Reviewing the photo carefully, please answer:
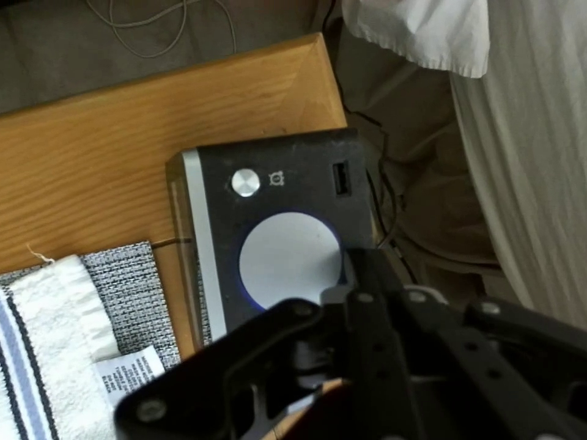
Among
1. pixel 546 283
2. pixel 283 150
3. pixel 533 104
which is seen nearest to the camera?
pixel 283 150

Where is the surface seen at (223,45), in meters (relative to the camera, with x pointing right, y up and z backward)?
(-0.134, 0.334, -0.857)

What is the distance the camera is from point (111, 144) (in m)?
0.224

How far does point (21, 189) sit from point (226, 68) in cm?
11.8

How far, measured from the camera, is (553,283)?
20.00 inches

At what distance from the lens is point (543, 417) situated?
0.244ft

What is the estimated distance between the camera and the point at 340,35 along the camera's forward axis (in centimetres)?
77.1

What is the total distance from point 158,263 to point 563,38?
1.245ft

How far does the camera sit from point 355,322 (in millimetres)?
110

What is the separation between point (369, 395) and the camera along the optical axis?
81 millimetres

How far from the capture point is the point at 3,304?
217 millimetres

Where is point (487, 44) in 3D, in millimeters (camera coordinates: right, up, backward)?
(182, 164, -424)

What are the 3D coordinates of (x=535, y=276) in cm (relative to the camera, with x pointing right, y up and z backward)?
(28.6, -6.7, -53.5)

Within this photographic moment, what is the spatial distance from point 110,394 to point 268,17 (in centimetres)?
79.8

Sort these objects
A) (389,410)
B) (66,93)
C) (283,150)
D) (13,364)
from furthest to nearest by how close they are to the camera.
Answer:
(66,93)
(13,364)
(283,150)
(389,410)

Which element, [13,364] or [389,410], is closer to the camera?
[389,410]

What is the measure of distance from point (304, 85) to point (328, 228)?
0.097 metres

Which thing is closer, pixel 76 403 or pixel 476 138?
pixel 76 403

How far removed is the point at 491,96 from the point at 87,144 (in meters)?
0.428

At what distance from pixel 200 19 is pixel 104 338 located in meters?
0.765

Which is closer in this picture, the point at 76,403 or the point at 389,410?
the point at 389,410

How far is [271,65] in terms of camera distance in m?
0.232

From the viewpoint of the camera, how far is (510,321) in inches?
4.49
